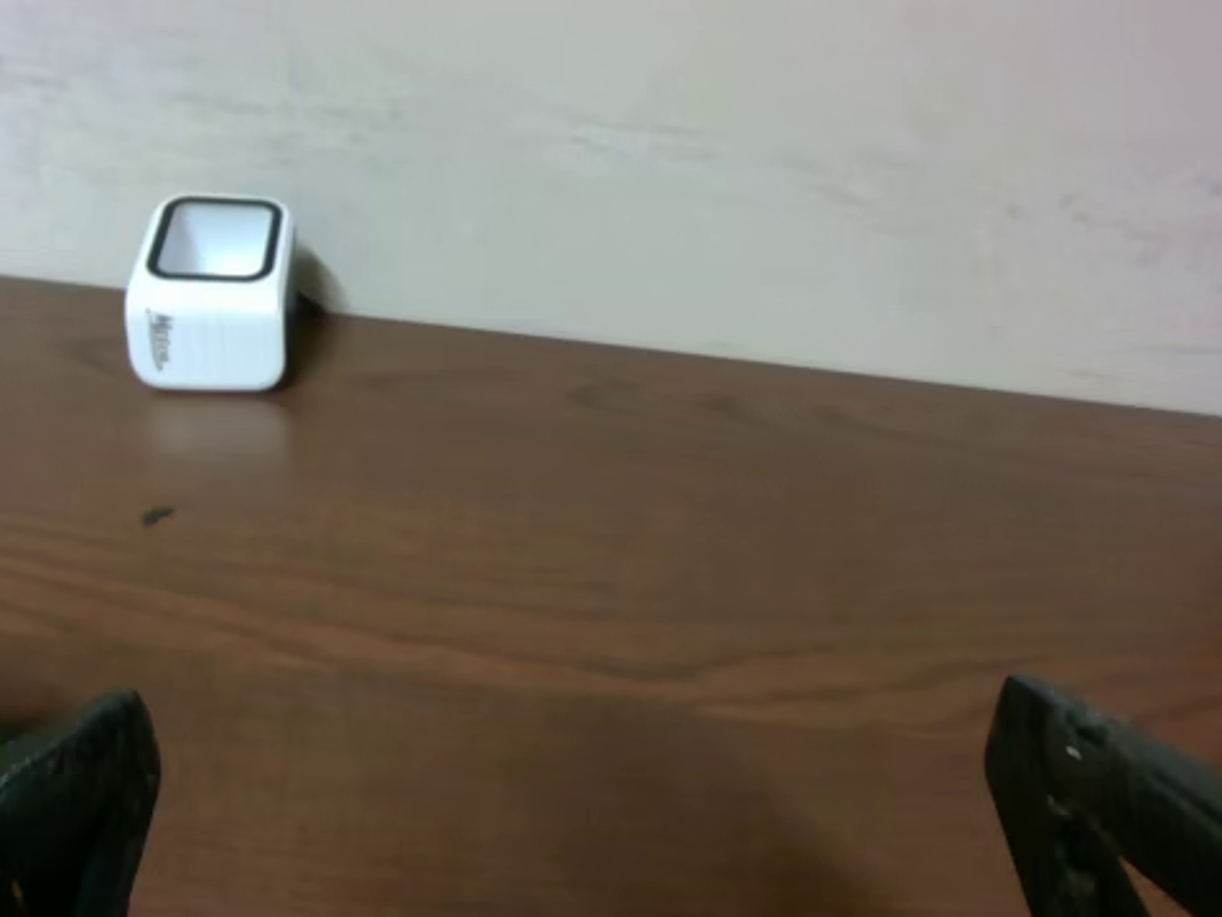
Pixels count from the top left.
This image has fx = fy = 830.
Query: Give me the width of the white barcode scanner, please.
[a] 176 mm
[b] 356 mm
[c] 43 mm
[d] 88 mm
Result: d
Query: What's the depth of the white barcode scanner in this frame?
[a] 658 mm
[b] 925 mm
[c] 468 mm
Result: c
